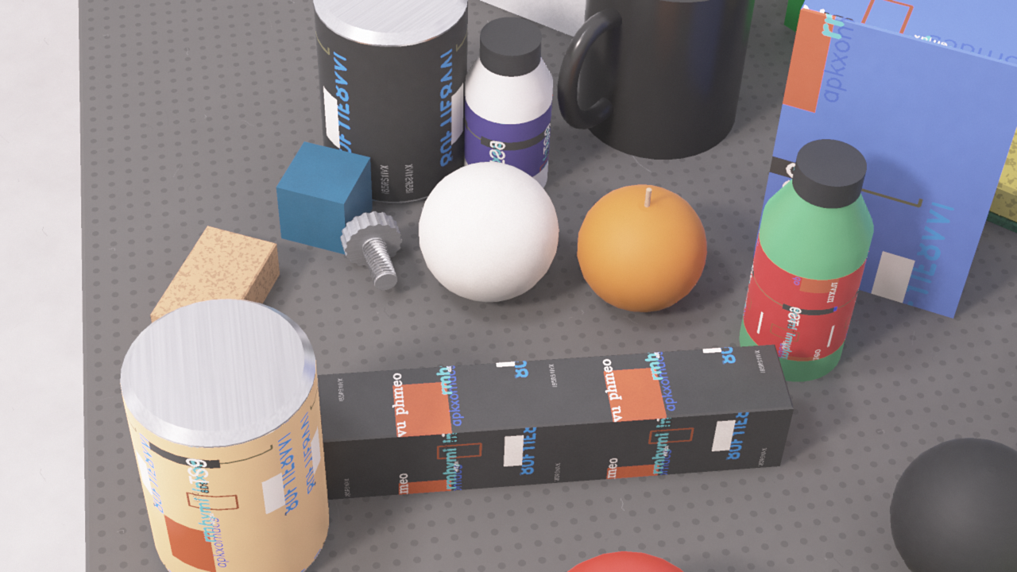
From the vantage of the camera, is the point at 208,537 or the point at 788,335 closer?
the point at 208,537

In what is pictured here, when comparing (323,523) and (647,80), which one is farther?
(647,80)

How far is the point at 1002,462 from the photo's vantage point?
26.39 inches

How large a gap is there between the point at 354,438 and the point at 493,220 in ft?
0.419

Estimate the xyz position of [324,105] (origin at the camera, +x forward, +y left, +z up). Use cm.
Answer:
(83.2, 9.2, 9.0)

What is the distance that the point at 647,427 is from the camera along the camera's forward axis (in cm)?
71.6

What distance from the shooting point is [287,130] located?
89.3 centimetres

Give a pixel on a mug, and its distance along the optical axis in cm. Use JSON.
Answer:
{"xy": [656, 74], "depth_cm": 84.4}

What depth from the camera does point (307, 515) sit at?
2.218 feet

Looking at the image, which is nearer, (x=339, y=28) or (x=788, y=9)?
(x=339, y=28)

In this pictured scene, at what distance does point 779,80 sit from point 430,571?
14.80 inches

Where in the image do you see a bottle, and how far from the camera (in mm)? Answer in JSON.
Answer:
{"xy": [509, 99], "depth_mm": 812}

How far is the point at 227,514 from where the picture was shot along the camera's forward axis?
0.646 metres

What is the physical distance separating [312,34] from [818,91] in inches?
12.78

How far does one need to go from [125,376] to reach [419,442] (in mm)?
133

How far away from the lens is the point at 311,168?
822 millimetres

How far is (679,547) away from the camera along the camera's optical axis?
0.717 metres

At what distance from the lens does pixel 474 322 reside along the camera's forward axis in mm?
803

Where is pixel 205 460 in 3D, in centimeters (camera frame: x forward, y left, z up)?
(62.1, 11.3, -6.5)
